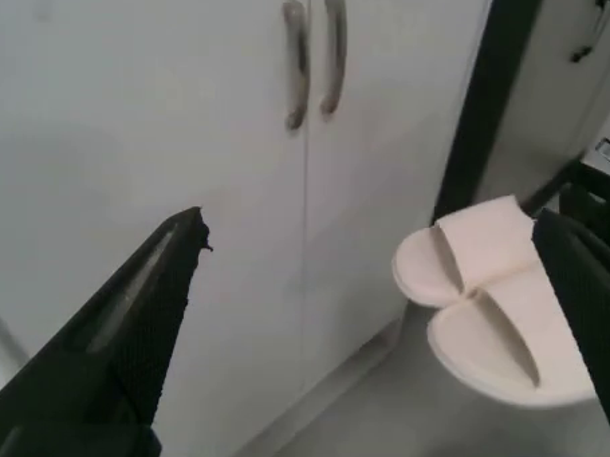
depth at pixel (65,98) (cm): 20.6
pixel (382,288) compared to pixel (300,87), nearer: pixel (300,87)
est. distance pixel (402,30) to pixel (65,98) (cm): 28.3
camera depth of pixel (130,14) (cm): 21.2
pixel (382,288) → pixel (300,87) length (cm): 34.3
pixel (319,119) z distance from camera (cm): 34.4
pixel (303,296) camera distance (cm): 43.5
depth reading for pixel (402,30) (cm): 38.0
